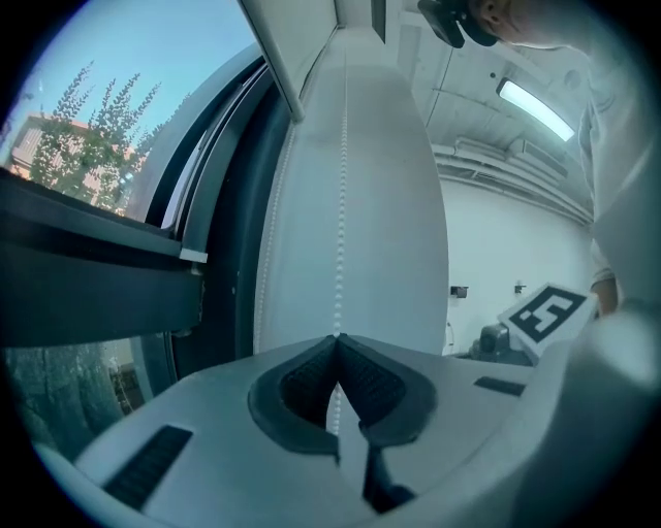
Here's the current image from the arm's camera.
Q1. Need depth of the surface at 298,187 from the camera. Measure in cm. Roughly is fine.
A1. 19 centimetres

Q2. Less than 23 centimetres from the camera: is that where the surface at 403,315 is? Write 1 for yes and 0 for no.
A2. 1

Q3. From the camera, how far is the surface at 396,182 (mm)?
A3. 171 millimetres

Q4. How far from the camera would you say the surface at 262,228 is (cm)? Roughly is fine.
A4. 18 centimetres

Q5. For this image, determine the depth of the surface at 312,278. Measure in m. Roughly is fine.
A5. 0.17 metres

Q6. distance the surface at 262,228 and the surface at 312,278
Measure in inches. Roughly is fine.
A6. 4 inches

